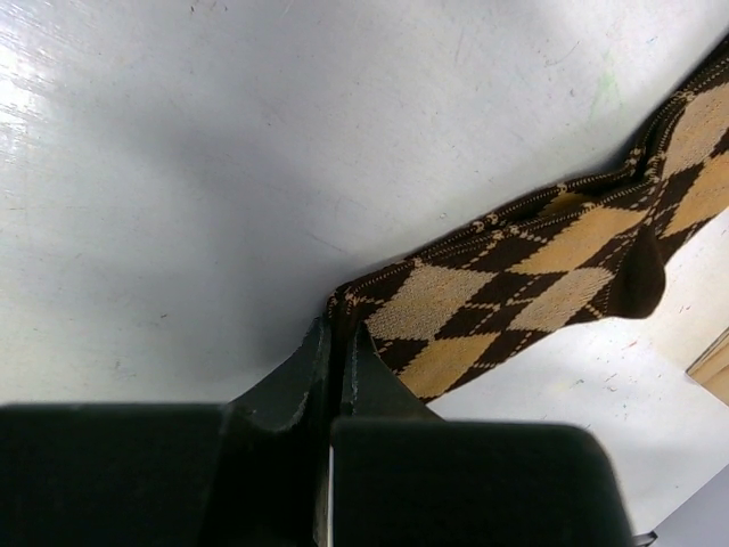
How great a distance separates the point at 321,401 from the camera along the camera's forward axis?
0.266 ft

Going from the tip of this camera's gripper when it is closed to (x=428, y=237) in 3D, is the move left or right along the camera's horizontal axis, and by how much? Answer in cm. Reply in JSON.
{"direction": "right", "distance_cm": 2.8}

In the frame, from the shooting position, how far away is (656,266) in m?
0.194

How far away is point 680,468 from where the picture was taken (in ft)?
1.582

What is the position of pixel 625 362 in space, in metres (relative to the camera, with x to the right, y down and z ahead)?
(0.163, 0.054, 0.273)

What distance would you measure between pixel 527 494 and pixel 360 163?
106 millimetres

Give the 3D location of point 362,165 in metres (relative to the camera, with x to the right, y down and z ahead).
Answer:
(0.000, -0.031, 0.125)

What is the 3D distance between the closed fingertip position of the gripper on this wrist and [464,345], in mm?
54

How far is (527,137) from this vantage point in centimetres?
14.3

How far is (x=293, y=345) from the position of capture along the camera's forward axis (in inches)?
6.02

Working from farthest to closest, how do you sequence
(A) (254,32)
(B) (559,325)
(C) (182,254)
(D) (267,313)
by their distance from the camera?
(B) (559,325)
(D) (267,313)
(C) (182,254)
(A) (254,32)

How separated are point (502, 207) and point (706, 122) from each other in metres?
0.083

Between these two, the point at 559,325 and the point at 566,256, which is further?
the point at 559,325

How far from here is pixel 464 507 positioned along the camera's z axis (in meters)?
0.030

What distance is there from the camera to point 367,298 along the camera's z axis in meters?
0.149

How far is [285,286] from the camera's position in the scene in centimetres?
13.8

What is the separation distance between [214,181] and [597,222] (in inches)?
5.22

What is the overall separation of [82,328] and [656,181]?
0.632 ft

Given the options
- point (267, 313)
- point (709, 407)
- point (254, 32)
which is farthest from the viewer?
point (709, 407)

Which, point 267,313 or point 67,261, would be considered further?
point 267,313

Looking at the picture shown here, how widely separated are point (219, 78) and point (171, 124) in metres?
0.015

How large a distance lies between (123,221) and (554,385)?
0.232 m

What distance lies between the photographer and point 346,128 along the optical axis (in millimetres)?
117

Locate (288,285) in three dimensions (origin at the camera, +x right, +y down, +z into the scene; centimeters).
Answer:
(-2.3, 0.3, 13.8)

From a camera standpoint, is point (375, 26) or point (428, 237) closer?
point (375, 26)

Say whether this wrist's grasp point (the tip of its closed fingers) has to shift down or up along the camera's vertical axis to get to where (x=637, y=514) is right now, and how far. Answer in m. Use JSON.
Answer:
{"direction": "down", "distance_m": 0.265}

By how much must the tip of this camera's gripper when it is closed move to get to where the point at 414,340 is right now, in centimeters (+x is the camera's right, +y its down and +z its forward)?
(2.5, 0.6, 1.6)
